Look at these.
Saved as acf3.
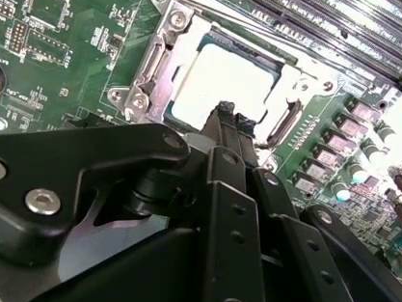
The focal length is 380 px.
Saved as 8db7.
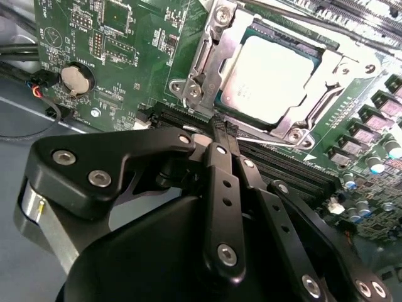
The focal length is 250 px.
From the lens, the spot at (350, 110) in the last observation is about 0.146m away.
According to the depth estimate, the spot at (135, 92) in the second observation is 0.170m from the camera.
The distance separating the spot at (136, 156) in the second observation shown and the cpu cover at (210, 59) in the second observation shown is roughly 0.079m.
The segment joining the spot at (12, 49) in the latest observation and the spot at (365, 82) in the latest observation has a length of 0.234m.
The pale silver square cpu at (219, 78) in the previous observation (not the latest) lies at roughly 0.186m from the camera.
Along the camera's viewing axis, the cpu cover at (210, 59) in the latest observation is 0.140m out.
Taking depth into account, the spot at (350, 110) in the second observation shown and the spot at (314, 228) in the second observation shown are 0.084m apart.
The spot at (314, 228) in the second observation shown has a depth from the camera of 0.098m.
